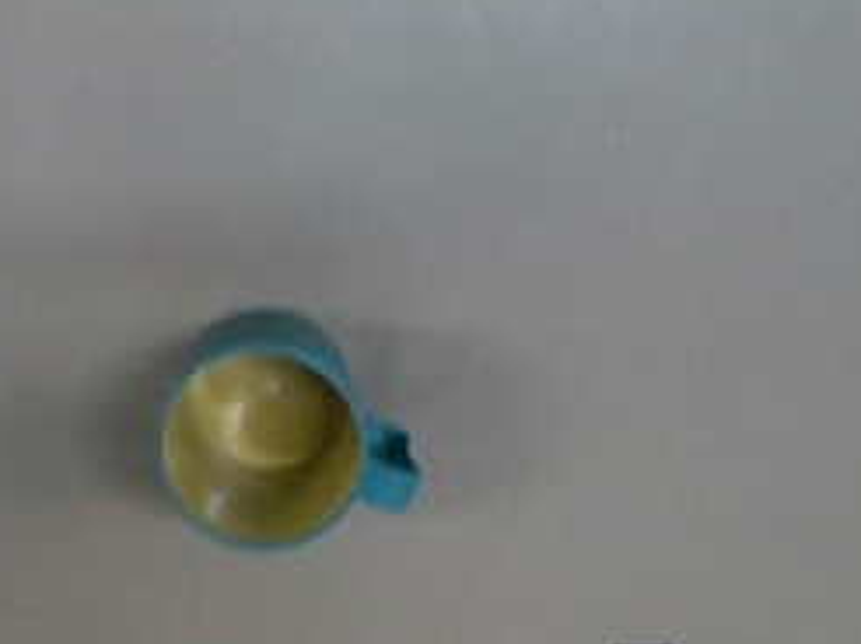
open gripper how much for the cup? 0.089m
